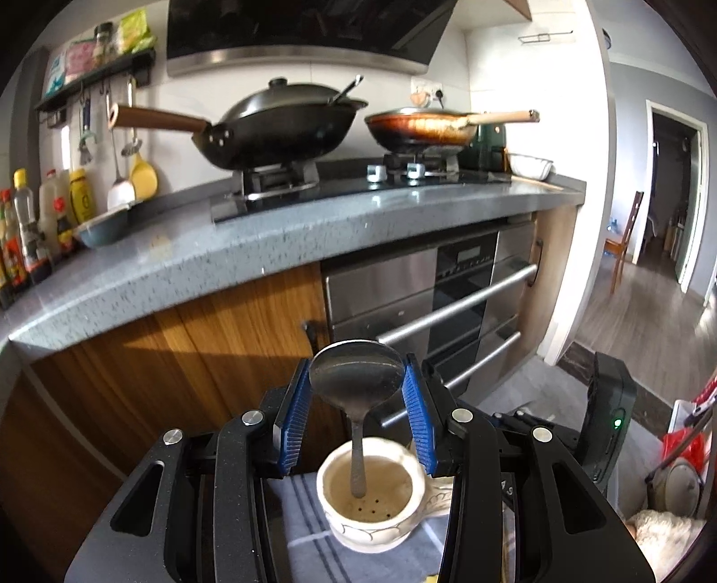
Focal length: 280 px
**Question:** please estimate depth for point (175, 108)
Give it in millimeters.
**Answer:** Around 514 millimeters.

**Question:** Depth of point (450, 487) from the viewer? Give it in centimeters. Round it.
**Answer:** Around 20 centimeters.

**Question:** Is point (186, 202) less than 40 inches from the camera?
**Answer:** Yes.

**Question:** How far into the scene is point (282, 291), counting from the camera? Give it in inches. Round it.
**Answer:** Around 13 inches.

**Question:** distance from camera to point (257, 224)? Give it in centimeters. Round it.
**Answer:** Around 30 centimeters.

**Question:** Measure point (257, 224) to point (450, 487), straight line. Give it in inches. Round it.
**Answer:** Around 13 inches.

